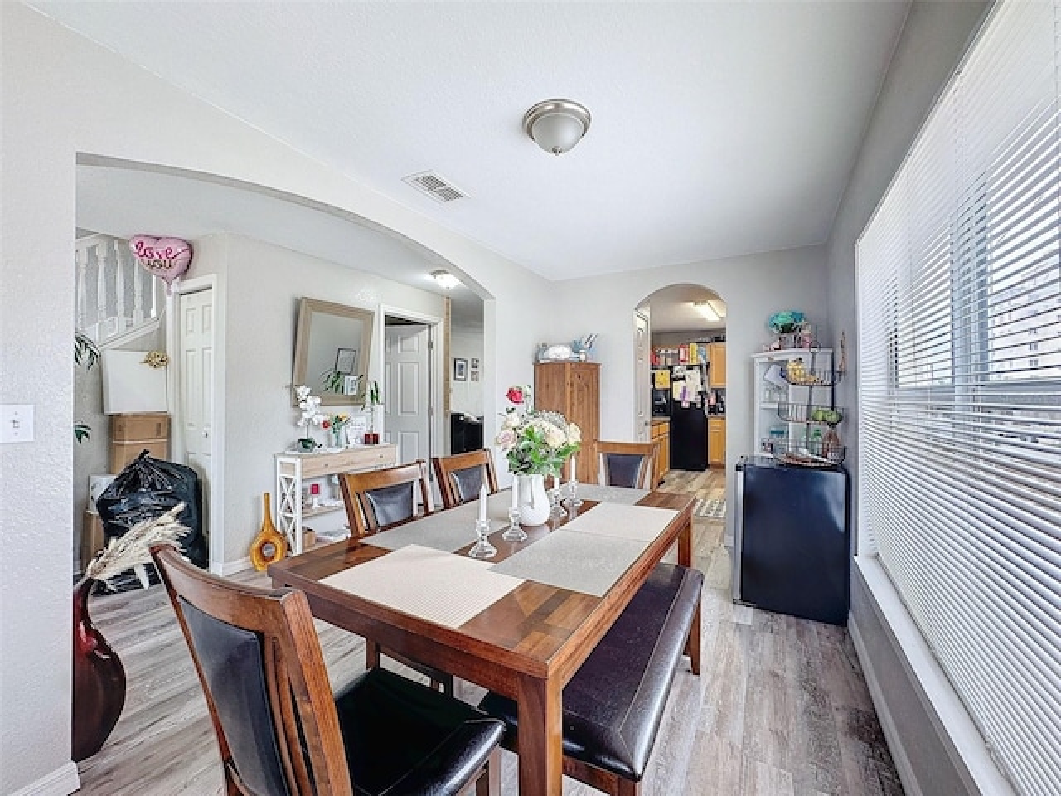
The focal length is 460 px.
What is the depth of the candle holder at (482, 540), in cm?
146.5
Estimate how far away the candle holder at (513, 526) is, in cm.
165.3
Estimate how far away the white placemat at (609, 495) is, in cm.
227.0
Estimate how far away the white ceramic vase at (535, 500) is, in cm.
180.1
